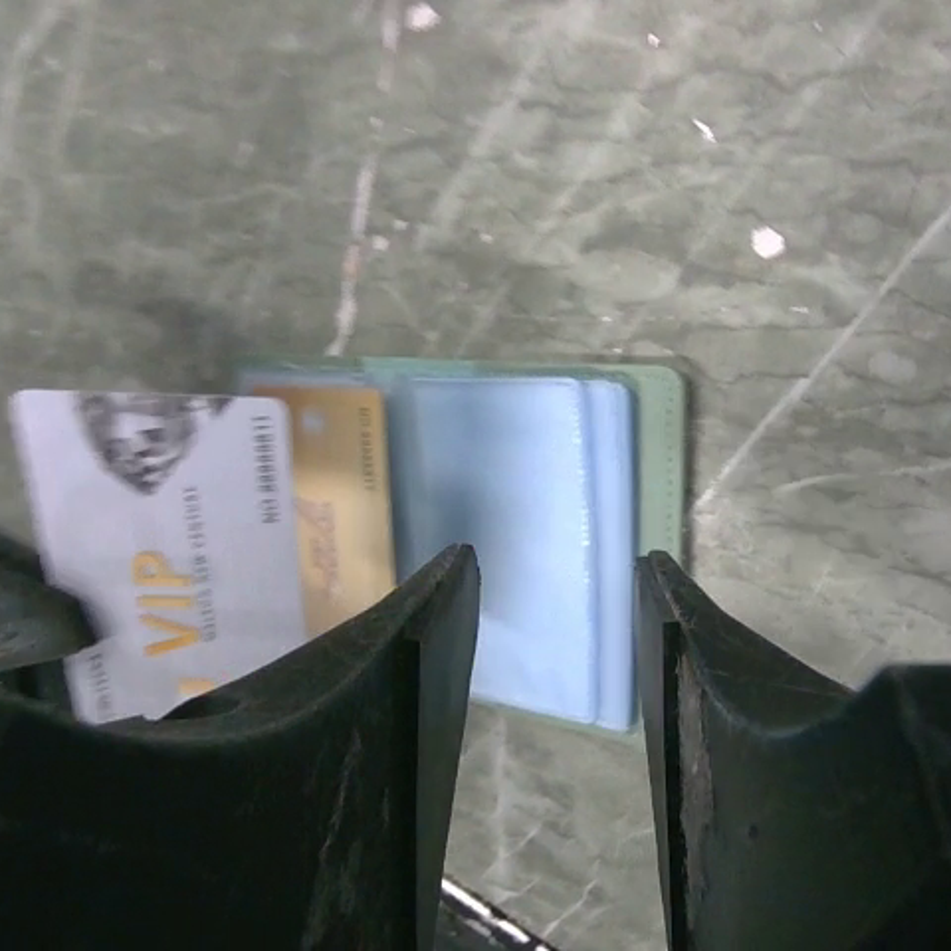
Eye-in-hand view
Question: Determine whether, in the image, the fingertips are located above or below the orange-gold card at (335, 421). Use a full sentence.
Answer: The fingertips appear below the orange-gold card at (335, 421) in the image.

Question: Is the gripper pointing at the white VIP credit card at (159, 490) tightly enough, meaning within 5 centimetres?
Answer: no

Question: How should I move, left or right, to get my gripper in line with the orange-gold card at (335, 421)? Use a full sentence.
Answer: Relative to the end effector, the orange-gold card at (335, 421) falls on the left.

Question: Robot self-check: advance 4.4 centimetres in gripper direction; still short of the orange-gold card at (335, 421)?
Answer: yes

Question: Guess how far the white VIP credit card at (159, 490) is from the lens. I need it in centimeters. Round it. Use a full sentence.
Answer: Measured from the camera, the white VIP credit card at (159, 490) is 16 centimetres away.

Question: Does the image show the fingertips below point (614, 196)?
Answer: Yes.

